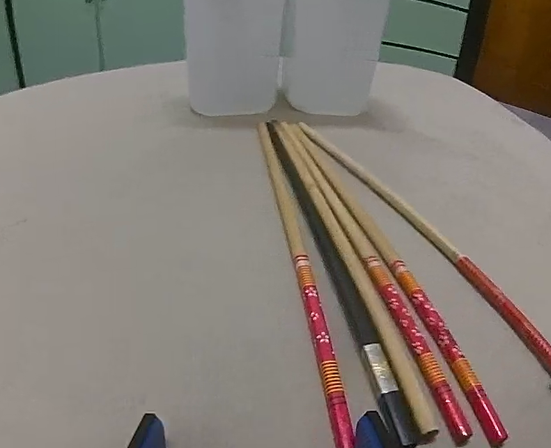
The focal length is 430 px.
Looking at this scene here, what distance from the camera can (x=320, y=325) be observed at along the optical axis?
150 millimetres

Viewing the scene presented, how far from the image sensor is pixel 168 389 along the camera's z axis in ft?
0.421

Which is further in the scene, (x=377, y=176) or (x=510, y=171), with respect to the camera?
(x=510, y=171)

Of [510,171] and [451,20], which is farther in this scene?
[451,20]

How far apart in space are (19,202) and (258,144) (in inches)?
5.93

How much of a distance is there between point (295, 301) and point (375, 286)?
1.41 inches

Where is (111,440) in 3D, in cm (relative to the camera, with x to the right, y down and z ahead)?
(-5.0, 6.4, 11.1)

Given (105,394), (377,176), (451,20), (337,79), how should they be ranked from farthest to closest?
(451,20), (337,79), (377,176), (105,394)

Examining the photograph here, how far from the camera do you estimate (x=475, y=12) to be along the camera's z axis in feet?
4.957

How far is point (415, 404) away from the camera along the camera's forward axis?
12.3 centimetres

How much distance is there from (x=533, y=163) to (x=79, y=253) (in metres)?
0.337

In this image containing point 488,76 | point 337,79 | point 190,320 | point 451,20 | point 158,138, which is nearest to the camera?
point 190,320

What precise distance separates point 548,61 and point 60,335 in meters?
2.760

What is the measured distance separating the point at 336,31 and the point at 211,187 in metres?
0.154

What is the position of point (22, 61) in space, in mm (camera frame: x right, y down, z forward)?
(-1207, -868, 1736)

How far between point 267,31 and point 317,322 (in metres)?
0.214

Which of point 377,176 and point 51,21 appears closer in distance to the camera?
point 377,176

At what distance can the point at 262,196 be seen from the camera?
0.730 feet

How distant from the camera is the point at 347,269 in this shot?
0.579 feet

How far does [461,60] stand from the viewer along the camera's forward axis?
5.415ft

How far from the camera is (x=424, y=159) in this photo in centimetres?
28.0

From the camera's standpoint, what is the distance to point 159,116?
1.011 ft

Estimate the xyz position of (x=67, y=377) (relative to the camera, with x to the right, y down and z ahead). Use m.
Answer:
(-0.072, 0.051, 0.127)
